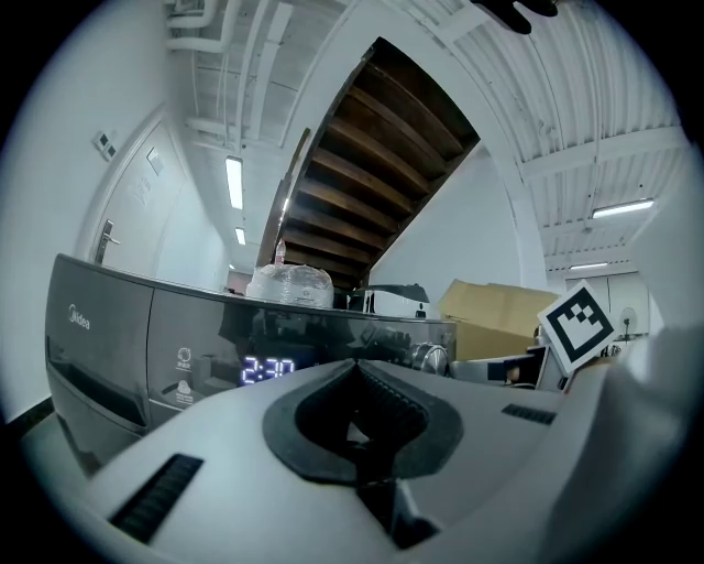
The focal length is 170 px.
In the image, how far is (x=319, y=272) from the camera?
3.504 ft

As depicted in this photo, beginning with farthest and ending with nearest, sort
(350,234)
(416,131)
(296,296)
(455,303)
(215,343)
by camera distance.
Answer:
(350,234) > (416,131) > (296,296) > (455,303) > (215,343)

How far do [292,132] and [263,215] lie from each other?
6.977ft

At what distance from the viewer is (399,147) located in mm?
1176

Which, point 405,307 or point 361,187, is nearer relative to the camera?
point 405,307

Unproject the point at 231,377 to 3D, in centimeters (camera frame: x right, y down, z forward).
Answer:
(-8.7, 6.9, 9.4)

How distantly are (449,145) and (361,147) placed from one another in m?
0.862

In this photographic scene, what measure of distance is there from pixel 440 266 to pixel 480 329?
3.424 ft

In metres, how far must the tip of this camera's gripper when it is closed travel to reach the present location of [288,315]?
0.064

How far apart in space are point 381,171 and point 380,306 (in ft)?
3.950

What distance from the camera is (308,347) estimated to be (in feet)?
0.411

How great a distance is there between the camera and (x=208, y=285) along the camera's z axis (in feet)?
9.903

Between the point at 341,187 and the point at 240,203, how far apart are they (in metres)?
1.870

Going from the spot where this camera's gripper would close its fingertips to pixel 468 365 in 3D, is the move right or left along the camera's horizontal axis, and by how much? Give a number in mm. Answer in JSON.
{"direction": "right", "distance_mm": 122}

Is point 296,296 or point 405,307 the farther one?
point 405,307

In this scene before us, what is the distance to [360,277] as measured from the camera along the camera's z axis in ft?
7.711

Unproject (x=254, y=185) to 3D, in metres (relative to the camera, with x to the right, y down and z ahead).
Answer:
(-1.531, -1.492, 2.160)

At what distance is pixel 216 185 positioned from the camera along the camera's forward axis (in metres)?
2.056

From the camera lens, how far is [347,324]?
0.474 feet

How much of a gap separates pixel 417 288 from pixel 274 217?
166.6 cm

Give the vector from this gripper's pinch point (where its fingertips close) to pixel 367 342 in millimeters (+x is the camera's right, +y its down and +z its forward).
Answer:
(7, 5, 43)

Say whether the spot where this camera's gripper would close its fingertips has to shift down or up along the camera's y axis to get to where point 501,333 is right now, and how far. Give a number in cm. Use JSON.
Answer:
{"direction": "down", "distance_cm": 14.1}

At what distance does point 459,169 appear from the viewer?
1.363 m

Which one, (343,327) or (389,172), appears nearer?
(343,327)

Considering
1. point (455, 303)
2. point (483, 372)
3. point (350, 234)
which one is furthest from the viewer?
point (350, 234)

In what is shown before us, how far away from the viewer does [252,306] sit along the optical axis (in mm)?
110

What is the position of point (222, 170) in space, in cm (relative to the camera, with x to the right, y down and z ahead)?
(-189.6, -161.9, 177.8)
